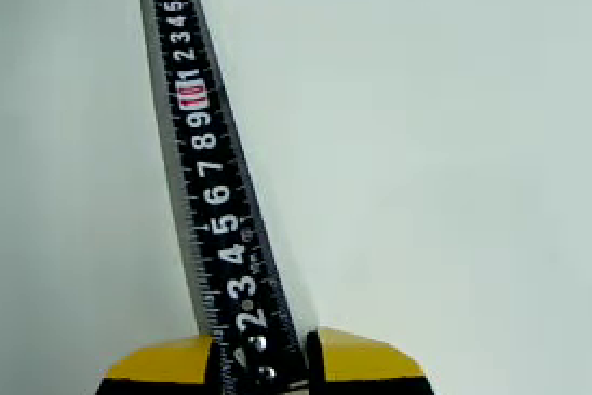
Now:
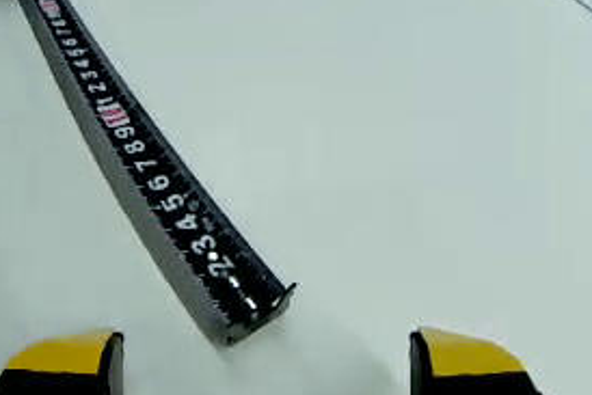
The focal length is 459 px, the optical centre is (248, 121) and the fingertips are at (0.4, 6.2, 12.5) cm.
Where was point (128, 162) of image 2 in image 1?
[189, 161]
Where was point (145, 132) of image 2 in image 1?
[221, 125]
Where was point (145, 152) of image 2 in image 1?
[214, 150]
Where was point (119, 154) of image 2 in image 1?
[182, 147]
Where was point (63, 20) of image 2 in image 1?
out of view
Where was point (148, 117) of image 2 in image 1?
[228, 106]
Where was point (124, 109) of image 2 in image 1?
[207, 88]
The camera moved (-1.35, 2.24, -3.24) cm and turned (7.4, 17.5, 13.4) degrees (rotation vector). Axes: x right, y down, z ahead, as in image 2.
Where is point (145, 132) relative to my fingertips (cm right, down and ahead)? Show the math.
Same point in image 1: (221, 125)
Lens distortion: small
With the camera's turn undone = (221, 125) rotated by (-7.4, -17.5, -13.4) degrees = (82, 211)
Shift in y = 211 − 132 = 79 px
Pixels from centre = 211 − 121 = 90 px
Depth = (focal length × move down − pixels from centre × move ahead) ÷ shift = (459 × 2.24 − 90 × (-3.24)) ÷ 79 = (1028.16 − (-291.6)) ÷ 79 = 1319.76 ÷ 79 = 16.7 cm
Right of the camera = (x − centre x) × depth ÷ focal length = (145 − 248) × 16.7 ÷ 459 = -3.7 cm
Down from the camera = (y − centre y) × depth ÷ focal length = (132 − 121) × 16.7 ÷ 459 = 0.4 cm
Offset = (right, down, depth) − fingertips = (-3.7, 0.4, 16.7) − (0.4, 6.2, 12.5) = (-4.1, -5.8, 4.2) cm
Between the fingers? no
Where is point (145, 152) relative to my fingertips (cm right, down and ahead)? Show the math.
Same point in image 1: (214, 150)
Lens distortion: small
With the camera's turn undone = (214, 150) rotated by (-7.4, -17.5, -13.4) degrees = (80, 240)
Shift in y = 240 − 152 = 88 px
Pixels from centre = 240 − 121 = 119 px
Depth = (focal length × move down − pixels from centre × move ahead) ÷ shift = (459 × 2.24 − 119 × (-3.24)) ÷ 88 = (1028.16 − (-385.56)) ÷ 88 = 1413.72 ÷ 88 = 16.1 cm
Right of the camera = (x − centre x) × depth ÷ focal length = (145 − 248) × 16.1 ÷ 459 = -3.6 cm
Down from the camera = (y − centre y) × depth ÷ focal length = (152 − 121) × 16.1 ÷ 459 = 1.1 cm
Offset = (right, down, depth) − fingertips = (-3.6, 1.1, 16.1) − (0.4, 6.2, 12.5) = (-4.0, -5.1, 3.6) cm
Between the fingers? no
